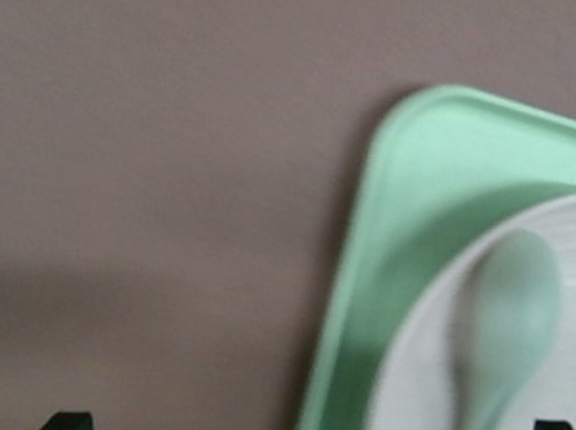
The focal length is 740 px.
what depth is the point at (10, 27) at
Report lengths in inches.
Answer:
9.9 in
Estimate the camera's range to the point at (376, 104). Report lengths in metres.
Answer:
0.281 m
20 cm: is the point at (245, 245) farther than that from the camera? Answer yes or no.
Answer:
yes
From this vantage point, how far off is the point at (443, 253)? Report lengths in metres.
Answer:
0.290 m
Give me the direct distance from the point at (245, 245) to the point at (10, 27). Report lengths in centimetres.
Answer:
10.9 cm
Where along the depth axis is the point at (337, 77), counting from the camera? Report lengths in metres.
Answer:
0.277 m
